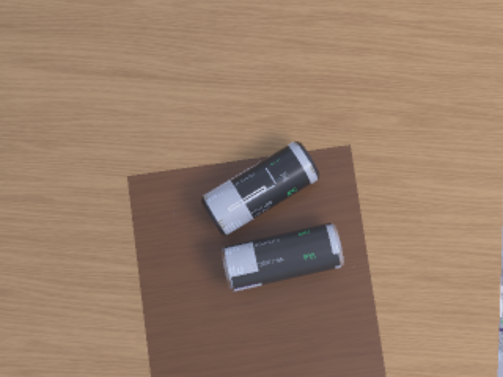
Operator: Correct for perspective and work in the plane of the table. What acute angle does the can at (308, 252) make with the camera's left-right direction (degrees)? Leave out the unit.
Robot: 12
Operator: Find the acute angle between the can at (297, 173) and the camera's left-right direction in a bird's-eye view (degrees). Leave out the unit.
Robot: 31
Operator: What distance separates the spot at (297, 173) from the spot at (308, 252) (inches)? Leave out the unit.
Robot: 3.6
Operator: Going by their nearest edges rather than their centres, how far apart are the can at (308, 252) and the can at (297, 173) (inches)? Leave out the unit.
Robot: 0.5
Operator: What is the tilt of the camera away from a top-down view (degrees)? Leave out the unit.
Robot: 8
